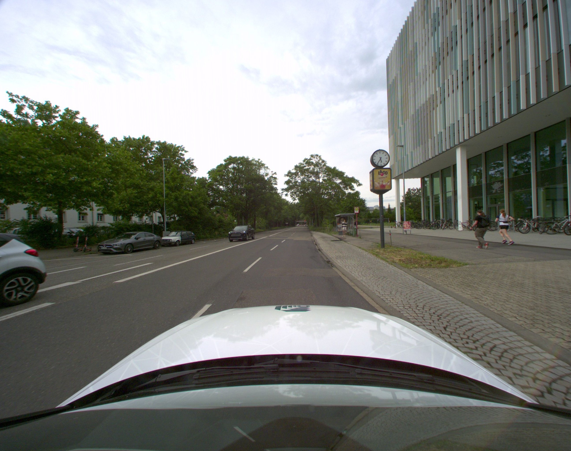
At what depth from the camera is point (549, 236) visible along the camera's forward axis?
11.9m

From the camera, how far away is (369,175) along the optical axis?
1193cm

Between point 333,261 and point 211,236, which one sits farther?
point 211,236

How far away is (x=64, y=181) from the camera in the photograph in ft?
47.7

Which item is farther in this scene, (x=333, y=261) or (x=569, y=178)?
(x=569, y=178)

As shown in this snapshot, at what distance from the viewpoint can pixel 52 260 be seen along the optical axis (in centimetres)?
499

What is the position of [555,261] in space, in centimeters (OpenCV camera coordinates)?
(779, 108, 626)

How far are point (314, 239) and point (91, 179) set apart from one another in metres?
19.1

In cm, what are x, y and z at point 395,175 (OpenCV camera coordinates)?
(1668, -753, 3352)

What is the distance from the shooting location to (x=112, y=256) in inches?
527

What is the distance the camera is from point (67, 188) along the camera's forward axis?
49.2 feet

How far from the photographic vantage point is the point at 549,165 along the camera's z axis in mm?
19900

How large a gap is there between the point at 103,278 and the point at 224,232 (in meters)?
26.1

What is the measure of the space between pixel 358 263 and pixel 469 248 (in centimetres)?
606

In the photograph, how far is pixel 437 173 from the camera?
32.3 meters

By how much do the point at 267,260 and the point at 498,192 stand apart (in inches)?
991

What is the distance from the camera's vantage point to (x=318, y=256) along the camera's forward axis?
1073 centimetres

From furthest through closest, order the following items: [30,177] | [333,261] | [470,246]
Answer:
[30,177] > [470,246] > [333,261]

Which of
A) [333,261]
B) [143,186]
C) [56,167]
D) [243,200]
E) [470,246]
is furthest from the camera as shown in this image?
[243,200]

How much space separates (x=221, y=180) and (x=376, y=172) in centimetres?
3252

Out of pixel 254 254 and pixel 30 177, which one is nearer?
pixel 254 254

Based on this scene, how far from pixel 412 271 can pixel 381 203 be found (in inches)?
236

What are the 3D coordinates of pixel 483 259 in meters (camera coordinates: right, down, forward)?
(6.63, 1.18, 7.30)
